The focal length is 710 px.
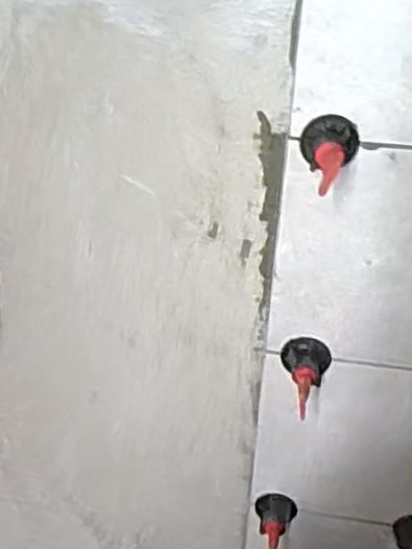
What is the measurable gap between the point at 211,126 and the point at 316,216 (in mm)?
82

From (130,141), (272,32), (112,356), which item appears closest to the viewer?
(272,32)

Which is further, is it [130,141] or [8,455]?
[8,455]

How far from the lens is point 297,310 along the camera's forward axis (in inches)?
17.88

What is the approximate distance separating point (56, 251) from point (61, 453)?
200 millimetres

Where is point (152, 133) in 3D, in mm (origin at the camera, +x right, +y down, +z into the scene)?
(-33, -87, 433)

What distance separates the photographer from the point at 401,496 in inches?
20.98

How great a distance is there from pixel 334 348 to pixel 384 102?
0.16m

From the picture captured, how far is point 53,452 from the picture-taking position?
59.8 cm

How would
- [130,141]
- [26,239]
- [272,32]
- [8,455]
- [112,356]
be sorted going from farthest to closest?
[8,455] → [112,356] → [26,239] → [130,141] → [272,32]

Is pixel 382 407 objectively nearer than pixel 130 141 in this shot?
No

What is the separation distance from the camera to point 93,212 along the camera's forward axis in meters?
0.47

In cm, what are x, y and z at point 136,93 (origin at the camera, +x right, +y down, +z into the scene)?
(-4.2, -10.9, 42.1)

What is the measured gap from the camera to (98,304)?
51.1 centimetres

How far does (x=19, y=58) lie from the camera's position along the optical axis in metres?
0.42

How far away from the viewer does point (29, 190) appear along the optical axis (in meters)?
0.47

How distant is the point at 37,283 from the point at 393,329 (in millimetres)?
247

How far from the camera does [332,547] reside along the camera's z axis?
22.73 inches

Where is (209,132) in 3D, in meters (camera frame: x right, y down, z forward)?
(0.002, -0.086, 0.425)

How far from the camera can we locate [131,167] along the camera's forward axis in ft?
1.47

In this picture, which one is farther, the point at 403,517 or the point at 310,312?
the point at 403,517

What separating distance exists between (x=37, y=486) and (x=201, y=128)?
0.37 m
